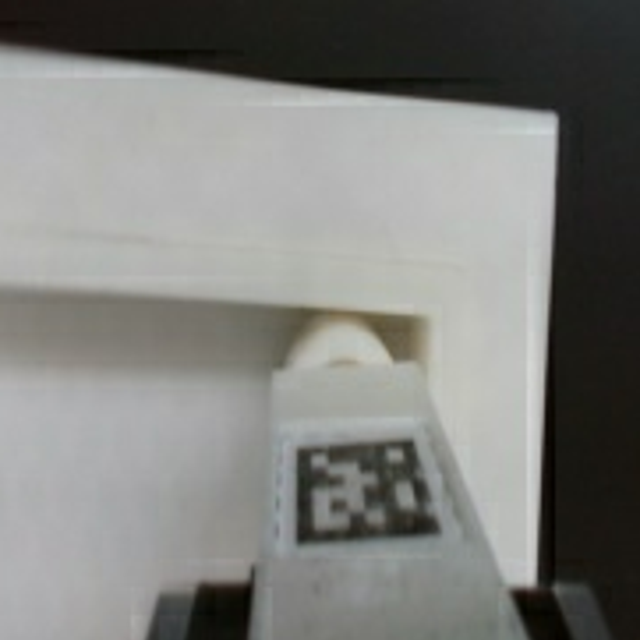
- depth of the surface at x=19, y=433: 6.0 inches.
- large white panel position in the image: x=146, y=185
